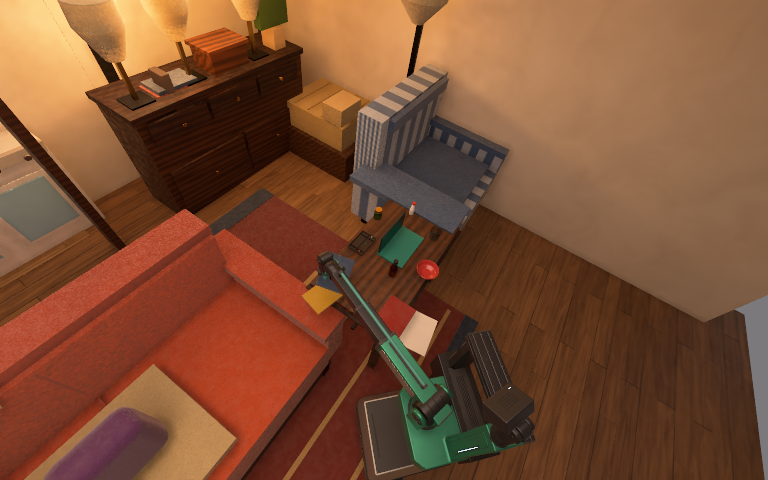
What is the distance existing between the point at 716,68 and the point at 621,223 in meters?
1.34

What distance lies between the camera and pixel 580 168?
289.7 cm

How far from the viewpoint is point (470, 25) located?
265.5 centimetres

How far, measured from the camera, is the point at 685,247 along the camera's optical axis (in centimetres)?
283.6

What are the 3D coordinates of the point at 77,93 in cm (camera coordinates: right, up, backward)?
(-241.9, 115.6, -254.4)

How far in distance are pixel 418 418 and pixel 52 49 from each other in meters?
3.41

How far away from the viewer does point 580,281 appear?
129.22 inches

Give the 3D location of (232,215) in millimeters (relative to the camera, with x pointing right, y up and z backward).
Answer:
(-1481, 239, -3151)

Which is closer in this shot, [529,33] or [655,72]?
[655,72]

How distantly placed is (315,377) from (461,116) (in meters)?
2.69

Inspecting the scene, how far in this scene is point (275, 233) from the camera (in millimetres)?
3102

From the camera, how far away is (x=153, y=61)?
2.88 metres

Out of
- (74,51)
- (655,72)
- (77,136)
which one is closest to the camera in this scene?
(655,72)

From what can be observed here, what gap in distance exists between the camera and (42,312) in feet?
4.68

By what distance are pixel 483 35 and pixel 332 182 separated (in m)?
2.00

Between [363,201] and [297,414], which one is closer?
[297,414]

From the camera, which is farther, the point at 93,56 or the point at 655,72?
the point at 93,56

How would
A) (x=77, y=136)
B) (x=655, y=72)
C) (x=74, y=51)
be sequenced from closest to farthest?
(x=655, y=72) < (x=74, y=51) < (x=77, y=136)

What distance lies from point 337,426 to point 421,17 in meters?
3.07

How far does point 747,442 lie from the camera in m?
2.54

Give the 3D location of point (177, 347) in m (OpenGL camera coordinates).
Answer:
(-1.247, -0.649, -1.946)

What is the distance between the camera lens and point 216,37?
2664 mm

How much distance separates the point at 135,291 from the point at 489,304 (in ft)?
8.61
